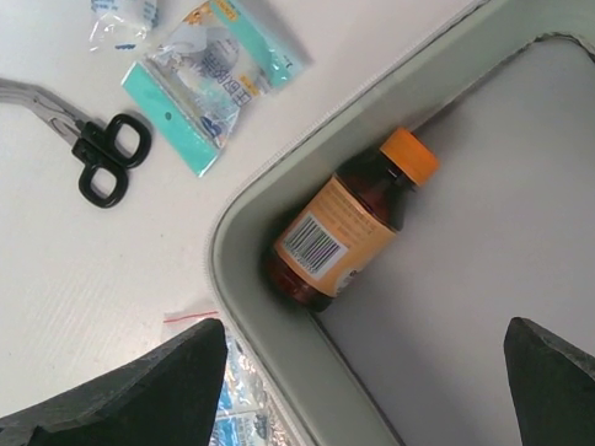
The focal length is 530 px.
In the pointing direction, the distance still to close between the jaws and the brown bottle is 9.6 cm.
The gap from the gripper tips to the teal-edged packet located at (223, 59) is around 22.1 cm.
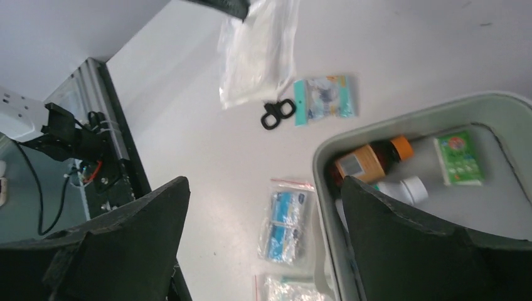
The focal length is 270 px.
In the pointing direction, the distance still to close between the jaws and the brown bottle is 10.9 cm.
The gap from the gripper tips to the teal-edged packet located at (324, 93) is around 29.1 cm.
